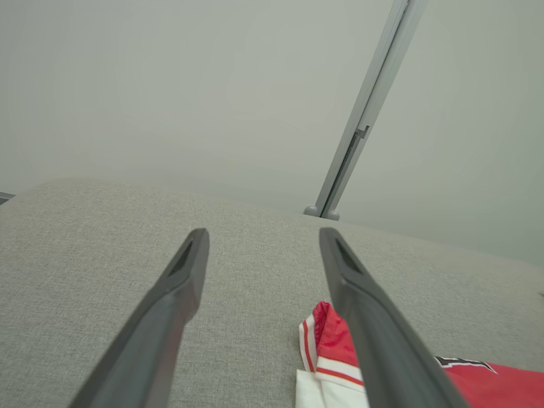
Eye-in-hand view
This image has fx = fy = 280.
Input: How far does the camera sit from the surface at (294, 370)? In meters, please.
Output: 0.227 metres.
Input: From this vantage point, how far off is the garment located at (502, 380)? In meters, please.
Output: 0.255 metres.
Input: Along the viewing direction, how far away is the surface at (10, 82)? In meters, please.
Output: 0.662 metres.
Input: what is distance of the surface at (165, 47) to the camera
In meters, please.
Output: 0.649 metres.
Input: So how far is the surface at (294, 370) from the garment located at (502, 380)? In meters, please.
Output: 0.213 metres.
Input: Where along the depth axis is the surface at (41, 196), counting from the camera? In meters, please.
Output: 0.377 metres.
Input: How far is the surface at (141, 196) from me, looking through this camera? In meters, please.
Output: 0.428 metres.
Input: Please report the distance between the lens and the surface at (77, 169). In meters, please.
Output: 0.774 metres.
